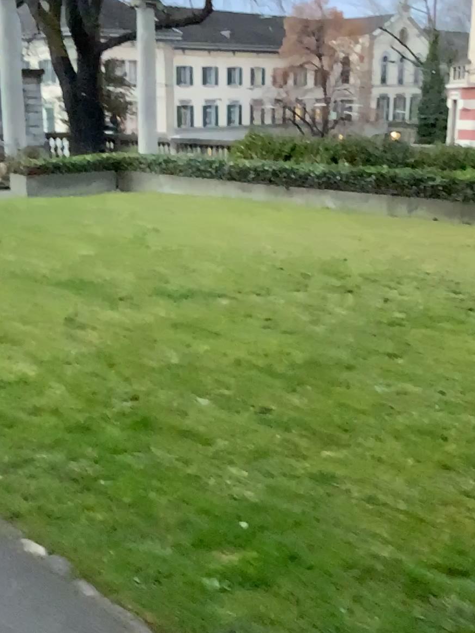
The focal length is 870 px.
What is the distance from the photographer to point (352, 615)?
8.65ft

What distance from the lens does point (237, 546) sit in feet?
10.1

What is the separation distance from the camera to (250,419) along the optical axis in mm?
4313

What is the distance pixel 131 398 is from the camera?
15.2 ft

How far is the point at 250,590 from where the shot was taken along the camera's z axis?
2789 millimetres

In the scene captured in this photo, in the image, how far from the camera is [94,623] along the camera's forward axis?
8.58ft

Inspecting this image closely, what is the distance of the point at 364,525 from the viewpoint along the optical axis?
322 cm

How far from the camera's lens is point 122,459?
12.6 feet

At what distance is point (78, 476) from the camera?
367cm
